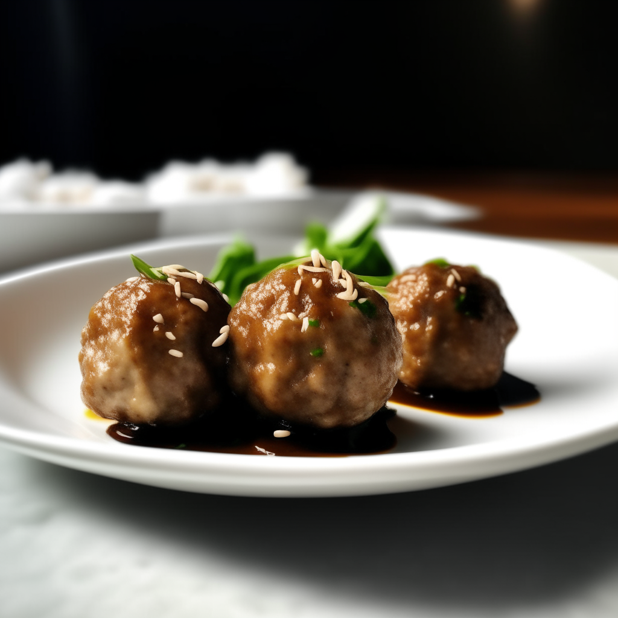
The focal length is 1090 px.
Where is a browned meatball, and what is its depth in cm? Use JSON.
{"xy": [313, 347], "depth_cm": 24.8}
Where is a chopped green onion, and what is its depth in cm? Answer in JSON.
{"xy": [147, 269], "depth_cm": 26.1}
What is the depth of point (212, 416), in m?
0.27
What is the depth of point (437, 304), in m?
0.29
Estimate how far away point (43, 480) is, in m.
0.25
